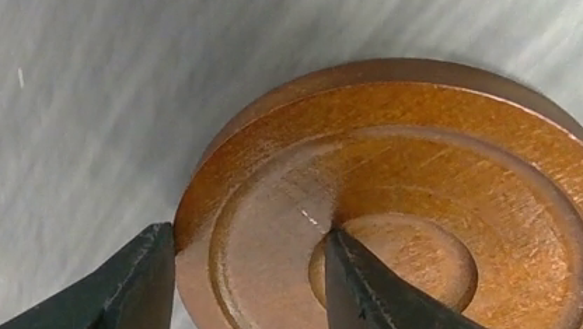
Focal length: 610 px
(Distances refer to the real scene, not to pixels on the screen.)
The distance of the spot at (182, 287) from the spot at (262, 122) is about 56mm.
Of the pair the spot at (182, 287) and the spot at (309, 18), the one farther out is the spot at (182, 287).
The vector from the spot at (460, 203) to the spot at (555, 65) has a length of 35mm.
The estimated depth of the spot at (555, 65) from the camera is 123mm.
